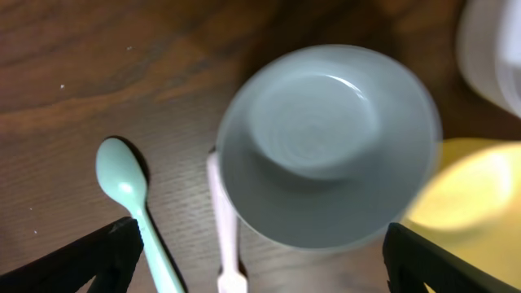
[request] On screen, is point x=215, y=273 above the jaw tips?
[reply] No.
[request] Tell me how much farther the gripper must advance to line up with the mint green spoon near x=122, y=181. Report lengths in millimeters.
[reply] In the pointing direction, the distance still to close between the jaws and the mint green spoon near x=122, y=181 is 87 mm.
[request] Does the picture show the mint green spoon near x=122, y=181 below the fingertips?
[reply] No.
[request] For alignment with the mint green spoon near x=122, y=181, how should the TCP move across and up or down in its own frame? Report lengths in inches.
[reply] The sideways and vertical offset from the gripper's axis to the mint green spoon near x=122, y=181 is 3.8 in to the left and 1.2 in down.
